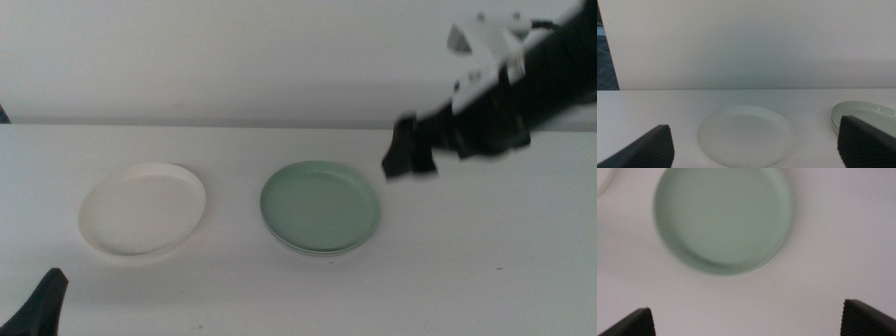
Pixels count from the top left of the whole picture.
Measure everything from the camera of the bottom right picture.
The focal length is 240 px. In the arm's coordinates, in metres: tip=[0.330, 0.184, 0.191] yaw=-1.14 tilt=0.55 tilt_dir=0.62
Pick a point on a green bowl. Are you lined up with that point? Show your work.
Green bowl: at (723, 218)
Spot straight below the gripper: (761, 317)
Offset right in the picture ~ -0.050 m
Offset up in the picture ~ 0.131 m
Picture right, in the arm's axes = (cos(yaw), sin(yaw)) = (cos(-1.14), sin(-1.14)) = (0.418, -0.909)
Picture up, in the arm's axes = (-sin(yaw), cos(yaw)) = (0.909, 0.418)
Move = offset right * picture right + offset up * picture up = -0.050 * (0.418, -0.909) + 0.131 * (0.909, 0.418) = (0.098, 0.100) m
Target = tip + move = (0.330, 0.184) + (0.098, 0.100) = (0.428, 0.284) m
Distance to move = sqrt(0.098**2 + 0.100**2) = 0.140 m
Lined up (within 0.02 m)? 0.140 >= 0.02, so no
